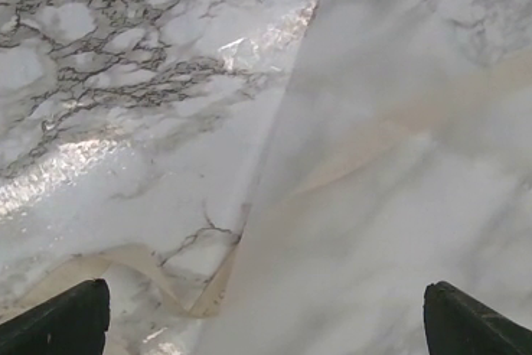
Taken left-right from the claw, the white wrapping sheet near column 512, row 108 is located 0.175 m to the right.
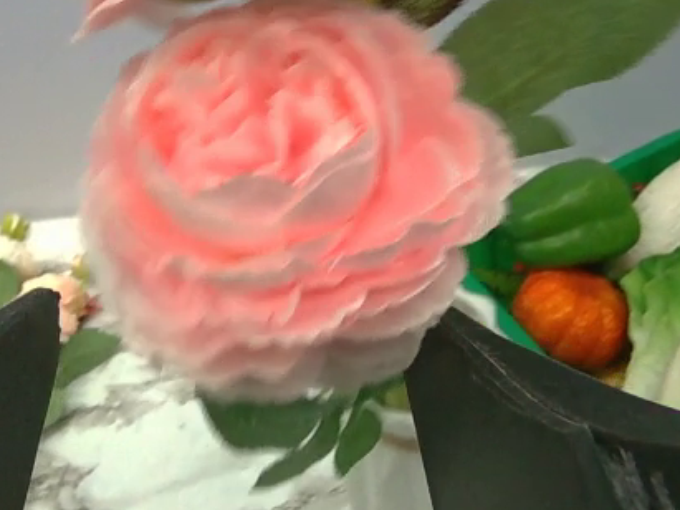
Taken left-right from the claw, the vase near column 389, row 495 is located 0.064 m to the right.
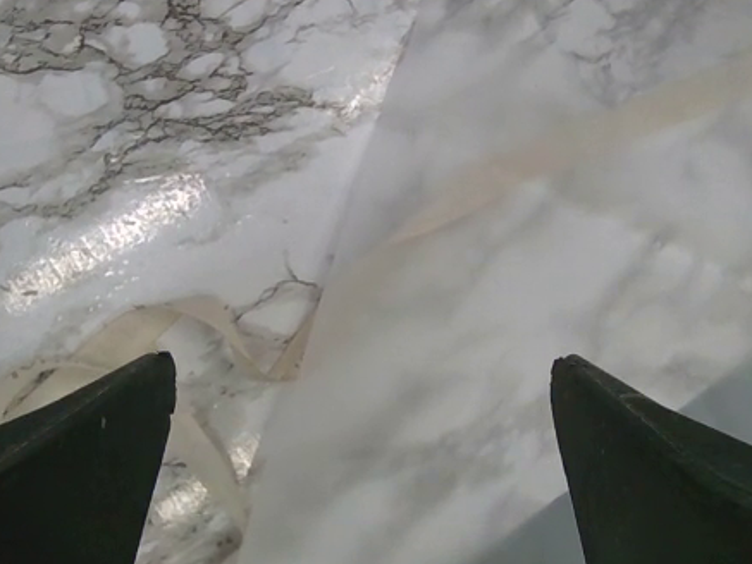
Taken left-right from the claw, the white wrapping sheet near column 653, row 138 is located 0.181 m to the right.
